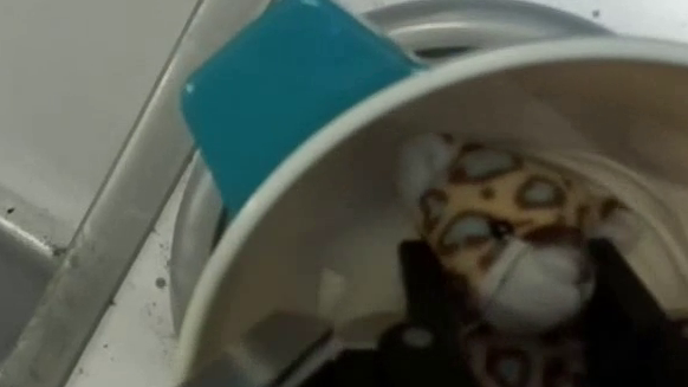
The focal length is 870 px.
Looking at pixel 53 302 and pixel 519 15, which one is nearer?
pixel 519 15

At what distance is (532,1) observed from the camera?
194mm

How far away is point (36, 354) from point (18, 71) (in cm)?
11.0

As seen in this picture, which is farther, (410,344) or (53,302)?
(53,302)

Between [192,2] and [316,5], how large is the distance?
0.158 metres

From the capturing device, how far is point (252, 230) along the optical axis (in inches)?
5.10

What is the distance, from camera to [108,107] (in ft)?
0.945

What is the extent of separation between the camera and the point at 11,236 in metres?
0.294

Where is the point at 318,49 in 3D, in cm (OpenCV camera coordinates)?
(-0.4, -2.1, 12.8)

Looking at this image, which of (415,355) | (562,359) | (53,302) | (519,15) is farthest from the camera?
(53,302)

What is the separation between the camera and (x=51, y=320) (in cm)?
22.2

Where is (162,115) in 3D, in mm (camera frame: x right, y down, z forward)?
(-43, -19, 209)

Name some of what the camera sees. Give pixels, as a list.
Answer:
- white bowl (634, 50)
- spotted toy (497, 205)

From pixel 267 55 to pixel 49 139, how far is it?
18.6cm

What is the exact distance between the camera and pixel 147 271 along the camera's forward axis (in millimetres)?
221

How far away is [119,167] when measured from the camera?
0.214 m

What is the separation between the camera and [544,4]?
0.194 meters

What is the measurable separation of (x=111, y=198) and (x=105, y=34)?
3.49 inches
